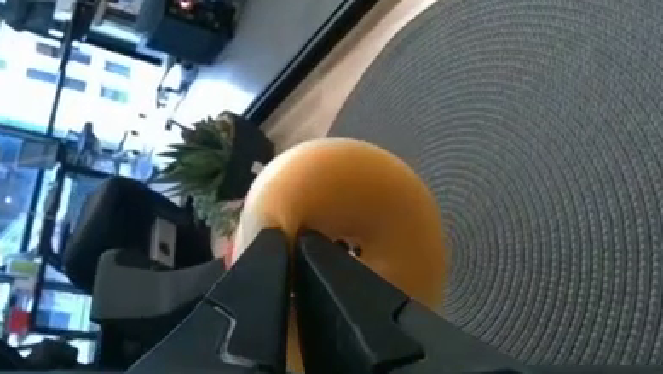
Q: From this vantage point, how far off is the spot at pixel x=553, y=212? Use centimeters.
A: 30.0
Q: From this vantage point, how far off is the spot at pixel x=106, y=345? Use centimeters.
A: 16.7
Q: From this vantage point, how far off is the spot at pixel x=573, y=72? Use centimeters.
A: 30.7
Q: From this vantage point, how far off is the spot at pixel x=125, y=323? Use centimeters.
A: 15.7
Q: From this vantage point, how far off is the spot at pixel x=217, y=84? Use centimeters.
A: 355.3
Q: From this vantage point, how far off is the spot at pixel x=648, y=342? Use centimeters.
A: 25.0
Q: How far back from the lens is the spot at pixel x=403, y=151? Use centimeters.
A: 41.5
